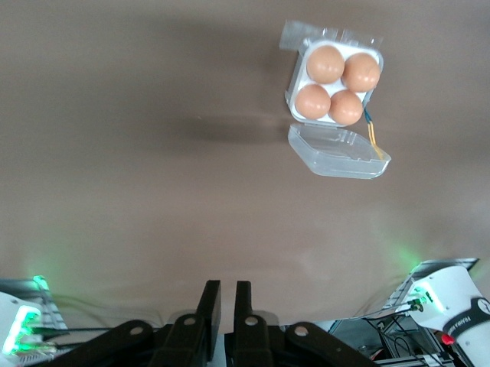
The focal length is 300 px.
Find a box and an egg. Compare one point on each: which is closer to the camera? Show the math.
Box: at (295, 91), depth ≈ 36.6 cm
Egg: at (325, 64), depth ≈ 33.1 cm
Compare the depths: 33.1 < 36.6
Closer to the camera: egg
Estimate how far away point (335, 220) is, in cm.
58.1
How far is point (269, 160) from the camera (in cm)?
46.1
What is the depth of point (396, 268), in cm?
74.6
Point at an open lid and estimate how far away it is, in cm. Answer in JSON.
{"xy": [339, 154], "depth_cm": 31.3}
